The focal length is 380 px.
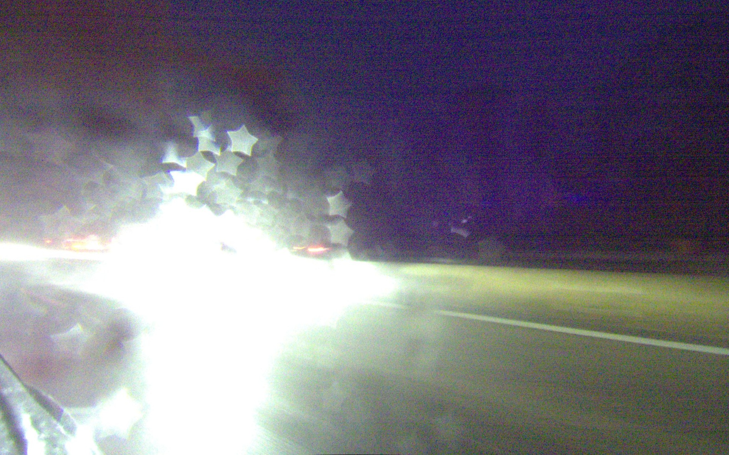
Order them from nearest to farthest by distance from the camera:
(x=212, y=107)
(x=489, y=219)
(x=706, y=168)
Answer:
(x=212, y=107), (x=706, y=168), (x=489, y=219)

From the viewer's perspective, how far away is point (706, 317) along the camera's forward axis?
204 inches

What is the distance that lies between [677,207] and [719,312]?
109 feet

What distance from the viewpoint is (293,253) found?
13.4m

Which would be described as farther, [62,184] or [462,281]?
[462,281]

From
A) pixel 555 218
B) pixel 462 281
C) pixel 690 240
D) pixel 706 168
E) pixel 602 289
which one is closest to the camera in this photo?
pixel 602 289

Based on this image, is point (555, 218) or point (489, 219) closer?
point (555, 218)

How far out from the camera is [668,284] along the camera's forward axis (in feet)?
18.1

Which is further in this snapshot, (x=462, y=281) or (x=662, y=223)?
(x=662, y=223)

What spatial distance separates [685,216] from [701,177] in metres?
16.0

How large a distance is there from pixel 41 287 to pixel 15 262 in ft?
99.0

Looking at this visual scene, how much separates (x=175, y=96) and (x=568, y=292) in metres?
6.76

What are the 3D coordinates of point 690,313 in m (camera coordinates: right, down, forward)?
(4.63, 1.18, 5.29)

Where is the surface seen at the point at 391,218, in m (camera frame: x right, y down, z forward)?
(5.68, -1.26, 66.60)

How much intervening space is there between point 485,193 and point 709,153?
26.4m

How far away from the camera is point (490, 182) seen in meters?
58.6

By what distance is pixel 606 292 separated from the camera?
601cm

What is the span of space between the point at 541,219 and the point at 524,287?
44374mm

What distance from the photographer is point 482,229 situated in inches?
2221

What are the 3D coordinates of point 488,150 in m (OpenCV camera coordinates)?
(20.66, -11.80, 60.65)

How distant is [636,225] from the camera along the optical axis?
3336cm

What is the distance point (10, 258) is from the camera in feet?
137

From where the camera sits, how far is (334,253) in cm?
1373
